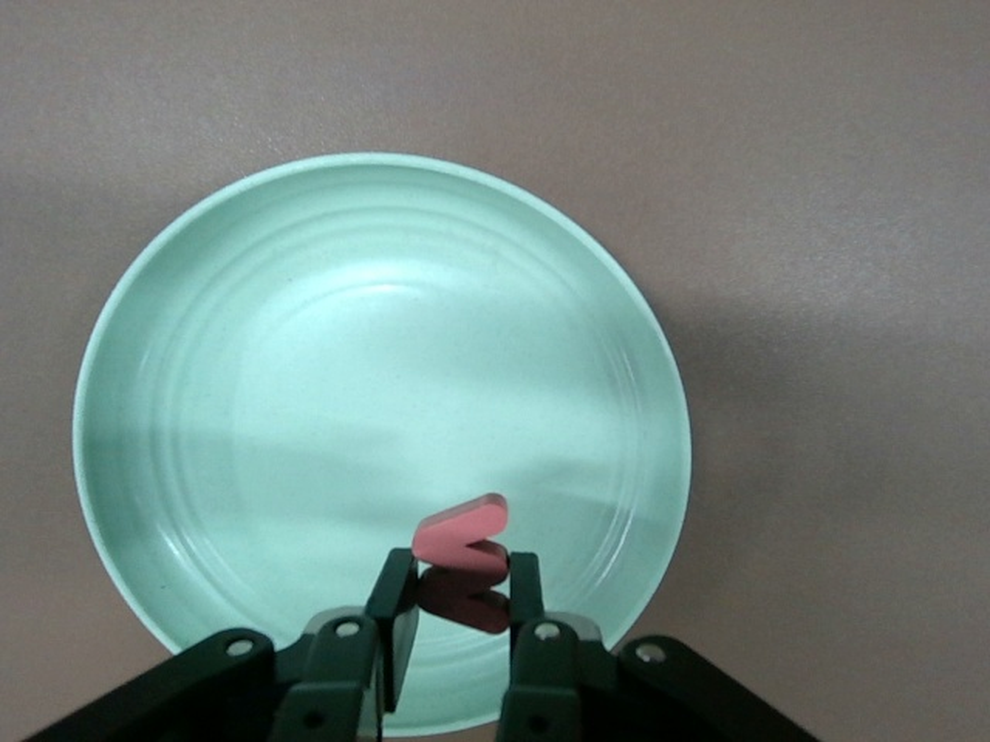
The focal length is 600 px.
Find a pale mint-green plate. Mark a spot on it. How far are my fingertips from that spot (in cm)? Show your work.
Where the fingertips would meet: pixel (462, 604), depth ~ 16.4 cm
Pale mint-green plate: pixel (362, 343), depth ~ 20.8 cm
Forward = object depth - fingertip depth = 20.8 - 16.4 = 4.4 cm
Right of the fingertips ~ -3.7 cm
Down from the fingertips ~ -7.4 cm
Distance = sqrt(forward**2 + right**2 + down**2) = sqrt(4.4**2 + (-3.7)**2 + (-7.4)**2) = 9.4 cm
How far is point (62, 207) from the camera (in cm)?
20.0
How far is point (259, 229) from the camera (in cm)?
19.1
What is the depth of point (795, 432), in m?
0.22
